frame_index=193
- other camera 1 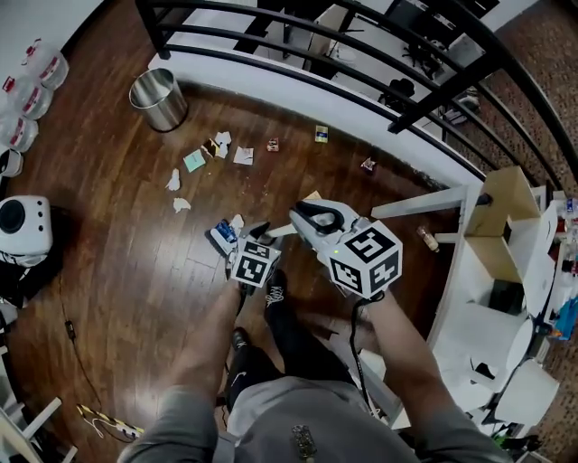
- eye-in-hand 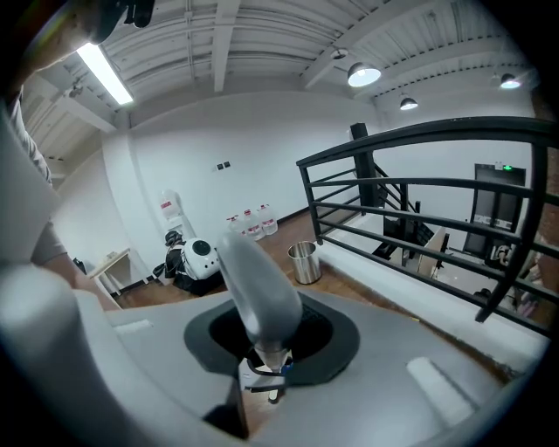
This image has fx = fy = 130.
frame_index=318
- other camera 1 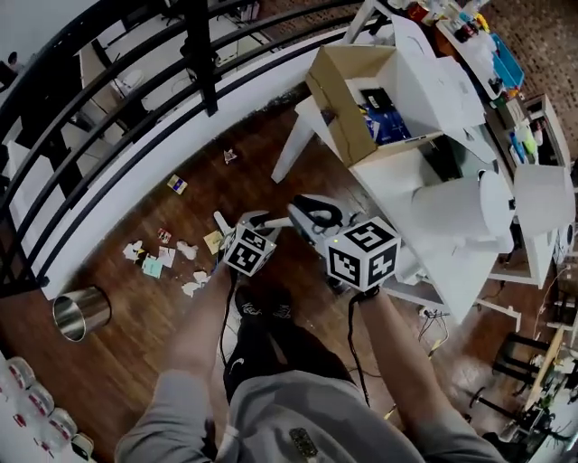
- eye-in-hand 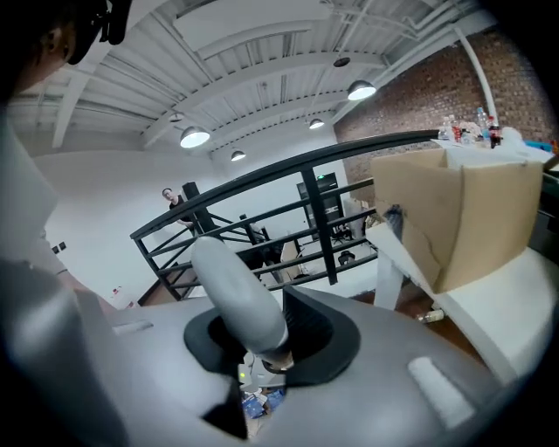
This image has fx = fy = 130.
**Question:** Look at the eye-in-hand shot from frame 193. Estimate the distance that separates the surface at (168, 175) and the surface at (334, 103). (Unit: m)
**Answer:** roughly 3.95 metres

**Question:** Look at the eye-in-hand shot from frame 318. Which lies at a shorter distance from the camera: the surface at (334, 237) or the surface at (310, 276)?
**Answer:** The surface at (310, 276).

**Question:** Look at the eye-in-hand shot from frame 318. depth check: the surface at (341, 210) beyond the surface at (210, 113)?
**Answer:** Yes

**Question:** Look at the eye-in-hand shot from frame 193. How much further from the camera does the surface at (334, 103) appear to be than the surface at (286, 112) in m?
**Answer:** That's about 0.34 metres.

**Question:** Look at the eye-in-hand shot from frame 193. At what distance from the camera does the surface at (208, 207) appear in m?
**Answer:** Around 2.03 metres.

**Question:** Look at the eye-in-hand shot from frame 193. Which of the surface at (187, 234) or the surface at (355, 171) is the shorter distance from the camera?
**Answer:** That would be the surface at (355, 171).

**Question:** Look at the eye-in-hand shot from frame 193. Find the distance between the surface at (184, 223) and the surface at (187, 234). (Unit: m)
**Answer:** Somewhere around 0.17 metres.

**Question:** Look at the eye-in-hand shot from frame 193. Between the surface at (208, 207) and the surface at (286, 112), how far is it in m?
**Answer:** They're about 2.34 metres apart.

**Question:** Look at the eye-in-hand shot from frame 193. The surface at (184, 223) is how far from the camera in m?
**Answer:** It's roughly 1.77 metres from the lens.

